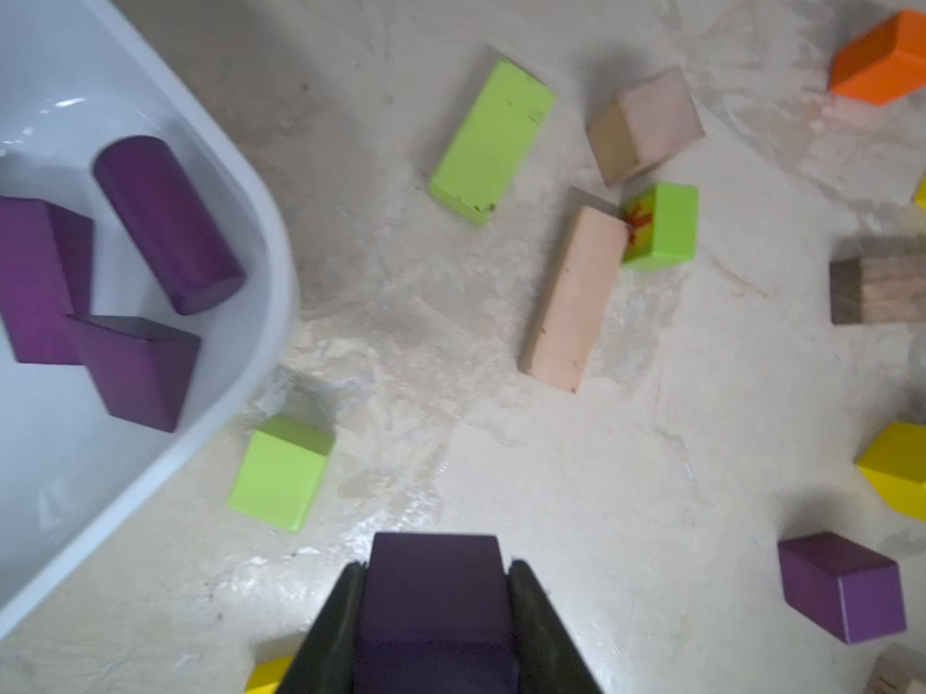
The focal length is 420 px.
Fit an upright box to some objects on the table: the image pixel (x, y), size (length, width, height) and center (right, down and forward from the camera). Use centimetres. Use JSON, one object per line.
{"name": "green block", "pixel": [284, 464], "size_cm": [3.4, 2.9, 3.1], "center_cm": [-7.1, 4.5, 17.1]}
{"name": "brown wooden block", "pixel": [646, 124], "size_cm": [3.5, 3.1, 3.0], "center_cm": [7.6, -8.6, 18.8]}
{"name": "green block", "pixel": [662, 220], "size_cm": [3.0, 2.1, 2.9], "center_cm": [8.3, -4.8, 19.1]}

